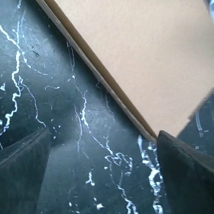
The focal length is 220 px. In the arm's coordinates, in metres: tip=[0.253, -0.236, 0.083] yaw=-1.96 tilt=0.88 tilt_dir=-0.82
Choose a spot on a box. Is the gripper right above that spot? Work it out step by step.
Box: at (141, 46)
Where the gripper would land: (72, 121)
Offset right in the picture ≈ 0.053 m
Offset up in the picture ≈ 0.069 m
Picture right, in the arm's axes = (cos(yaw), sin(yaw)) = (cos(-1.96), sin(-1.96)) = (-0.379, -0.925)
Picture up, in the arm's axes = (-sin(yaw), cos(yaw)) = (0.925, -0.379)
Move = offset right * picture right + offset up * picture up = 0.053 * (-0.379, -0.925) + 0.069 * (0.925, -0.379) = (0.044, -0.075) m
Goal = tip + move = (0.253, -0.236) + (0.044, -0.075) = (0.297, -0.311) m
Length of the move = sqrt(0.044^2 + (-0.075)^2) = 0.087 m
Lined up (within 0.02 m)? 0.087 >= 0.02, so no
